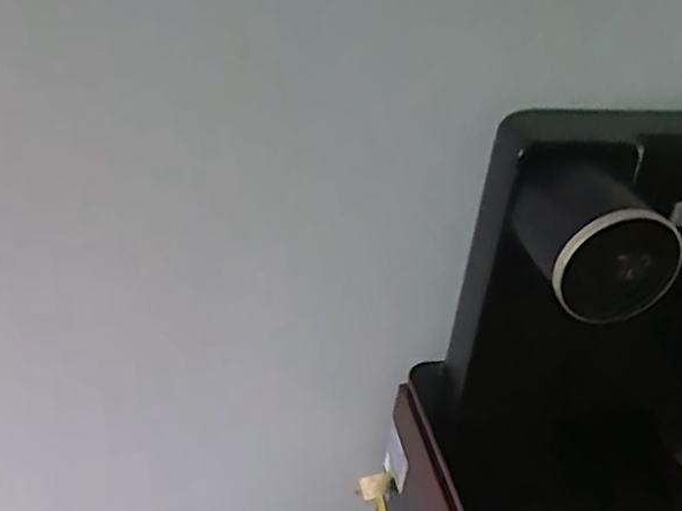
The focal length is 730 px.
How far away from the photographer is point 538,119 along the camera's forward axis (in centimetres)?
65.0

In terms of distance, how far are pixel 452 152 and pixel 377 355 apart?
26.4 centimetres

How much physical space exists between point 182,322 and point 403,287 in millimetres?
232

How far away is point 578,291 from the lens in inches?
21.87

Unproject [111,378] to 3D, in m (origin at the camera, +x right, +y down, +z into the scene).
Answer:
(-0.203, 0.108, 0.635)

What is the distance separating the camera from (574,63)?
65.9 centimetres

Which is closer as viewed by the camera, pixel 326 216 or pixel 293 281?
pixel 326 216

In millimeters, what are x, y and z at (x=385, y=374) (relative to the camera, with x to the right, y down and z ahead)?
(50, 135, 827)

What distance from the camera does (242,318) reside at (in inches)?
25.33

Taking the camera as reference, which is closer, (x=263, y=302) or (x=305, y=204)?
(x=305, y=204)

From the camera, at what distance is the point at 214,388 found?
71.7 centimetres

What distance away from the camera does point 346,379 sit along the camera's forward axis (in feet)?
2.640

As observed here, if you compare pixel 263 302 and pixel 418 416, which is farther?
pixel 418 416

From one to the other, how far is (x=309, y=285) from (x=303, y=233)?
0.089 meters

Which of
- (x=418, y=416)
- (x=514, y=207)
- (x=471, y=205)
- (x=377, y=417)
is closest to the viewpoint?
(x=514, y=207)

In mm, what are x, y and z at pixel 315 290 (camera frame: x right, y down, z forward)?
(-24, 32, 661)

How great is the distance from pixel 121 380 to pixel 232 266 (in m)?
0.174

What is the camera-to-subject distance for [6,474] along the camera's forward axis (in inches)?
27.09

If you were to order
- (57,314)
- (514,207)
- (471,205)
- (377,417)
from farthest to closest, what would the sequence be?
(377,417), (471,205), (514,207), (57,314)

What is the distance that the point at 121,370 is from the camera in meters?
0.635

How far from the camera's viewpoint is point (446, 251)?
72.7 centimetres

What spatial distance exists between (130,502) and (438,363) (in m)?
0.370

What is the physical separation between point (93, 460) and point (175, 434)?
8.3 cm
